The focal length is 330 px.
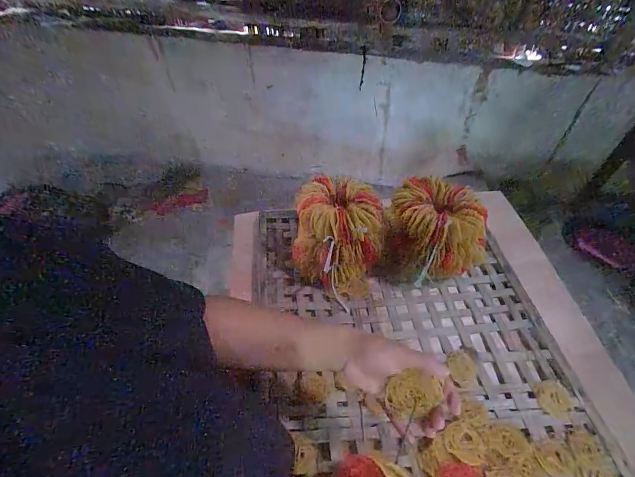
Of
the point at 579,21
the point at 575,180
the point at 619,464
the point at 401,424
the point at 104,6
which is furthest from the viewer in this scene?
the point at 575,180

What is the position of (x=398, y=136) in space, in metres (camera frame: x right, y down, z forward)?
(0.430, -0.535, 1.698)

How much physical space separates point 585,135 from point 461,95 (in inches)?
24.89

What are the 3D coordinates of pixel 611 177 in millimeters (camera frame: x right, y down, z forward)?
(1368, -282, 1435)

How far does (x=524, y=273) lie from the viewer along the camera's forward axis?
2.538ft

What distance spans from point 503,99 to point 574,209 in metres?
0.679

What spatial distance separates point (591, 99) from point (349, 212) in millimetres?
1455

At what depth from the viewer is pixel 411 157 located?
179.9 centimetres

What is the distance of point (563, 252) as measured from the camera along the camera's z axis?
155.9 centimetres

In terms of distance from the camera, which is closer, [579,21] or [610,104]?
[579,21]

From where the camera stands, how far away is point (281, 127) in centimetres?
177.2

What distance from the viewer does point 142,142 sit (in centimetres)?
176.7

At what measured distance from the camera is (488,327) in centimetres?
67.7

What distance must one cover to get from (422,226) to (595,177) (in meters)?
1.441

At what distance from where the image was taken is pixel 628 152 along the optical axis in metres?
1.376

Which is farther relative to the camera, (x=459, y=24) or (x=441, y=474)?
(x=459, y=24)

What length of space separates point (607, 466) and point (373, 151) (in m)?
1.565

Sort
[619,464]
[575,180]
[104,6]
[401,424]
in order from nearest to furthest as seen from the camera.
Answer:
1. [401,424]
2. [619,464]
3. [104,6]
4. [575,180]

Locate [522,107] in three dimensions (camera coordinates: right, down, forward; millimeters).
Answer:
(946, -604, 1443)

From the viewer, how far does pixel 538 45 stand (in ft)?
4.063

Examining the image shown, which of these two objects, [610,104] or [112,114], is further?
[112,114]

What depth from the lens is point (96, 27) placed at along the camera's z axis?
1412mm

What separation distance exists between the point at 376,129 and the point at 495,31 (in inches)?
25.10
